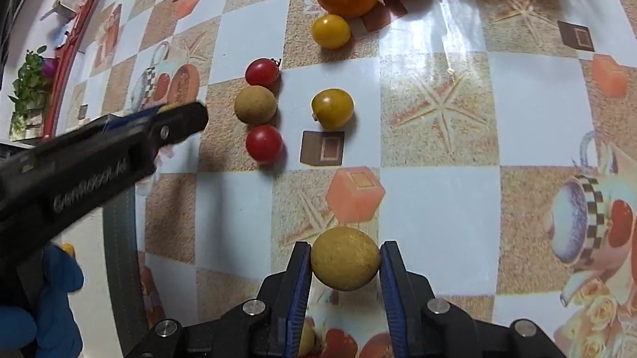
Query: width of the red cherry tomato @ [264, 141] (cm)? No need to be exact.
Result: Approx. 2 centimetres.
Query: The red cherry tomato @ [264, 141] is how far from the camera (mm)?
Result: Approx. 157 millimetres.
